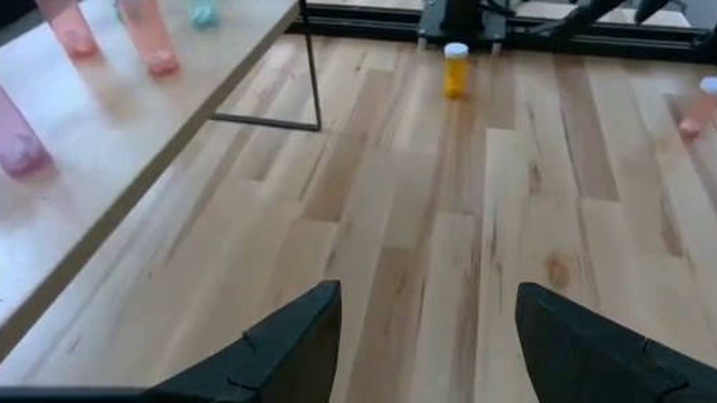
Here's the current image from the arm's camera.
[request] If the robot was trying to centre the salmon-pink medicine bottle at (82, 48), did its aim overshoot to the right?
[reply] yes
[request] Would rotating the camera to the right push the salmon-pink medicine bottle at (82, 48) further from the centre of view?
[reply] yes
